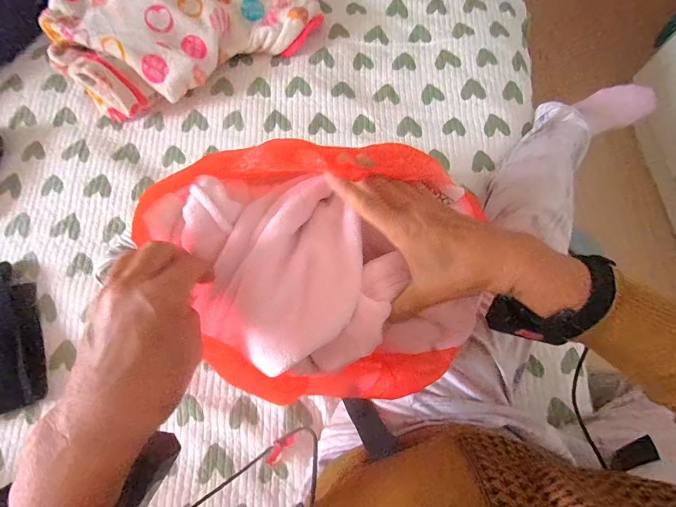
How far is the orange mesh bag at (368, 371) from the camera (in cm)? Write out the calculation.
Opposite edges: (132, 218), (483, 218)
Physical size ≈ 34.6 cm
Apparent size = 483 − 132 = 351 px
Focal length ≈ 340 px
Depth = focal length × physical size ÷ apparent size = 340 × 34.6 ÷ 351 = 33.5 cm
